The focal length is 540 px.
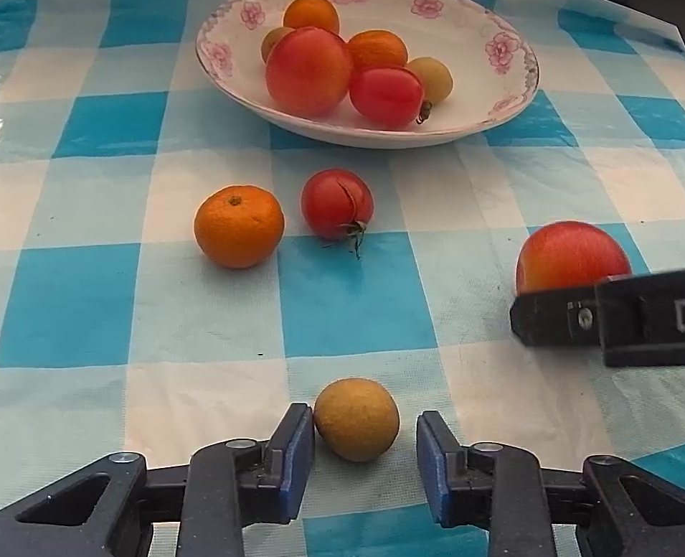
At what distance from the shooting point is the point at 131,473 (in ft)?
0.298

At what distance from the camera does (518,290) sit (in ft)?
0.636

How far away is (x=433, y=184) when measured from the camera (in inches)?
9.76

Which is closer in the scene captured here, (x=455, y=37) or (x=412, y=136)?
(x=412, y=136)

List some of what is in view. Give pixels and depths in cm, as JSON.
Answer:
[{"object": "white floral bowl", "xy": [505, 52], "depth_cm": 28.8}, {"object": "small yellow-brown fruit", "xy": [356, 419], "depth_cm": 15.3}, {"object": "tomato", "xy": [338, 204], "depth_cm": 21.0}, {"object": "red apple", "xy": [569, 256], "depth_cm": 17.4}]

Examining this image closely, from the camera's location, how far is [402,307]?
205 millimetres

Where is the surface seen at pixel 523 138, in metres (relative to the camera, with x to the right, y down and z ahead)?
(0.098, -0.077, 0.277)

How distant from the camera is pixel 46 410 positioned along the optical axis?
163 millimetres

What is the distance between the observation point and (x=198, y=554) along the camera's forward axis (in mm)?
67

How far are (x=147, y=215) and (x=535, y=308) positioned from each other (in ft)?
0.531

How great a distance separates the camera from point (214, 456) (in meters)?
0.102

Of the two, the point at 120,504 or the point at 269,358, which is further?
the point at 269,358

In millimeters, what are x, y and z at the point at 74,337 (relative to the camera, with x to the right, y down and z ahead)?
(-100, 21, 182)

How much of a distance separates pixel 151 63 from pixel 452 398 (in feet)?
0.853

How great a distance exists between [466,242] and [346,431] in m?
0.109

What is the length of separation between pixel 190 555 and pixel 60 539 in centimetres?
2.0

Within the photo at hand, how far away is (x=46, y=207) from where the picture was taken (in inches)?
8.63

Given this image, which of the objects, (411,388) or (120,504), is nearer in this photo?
(120,504)
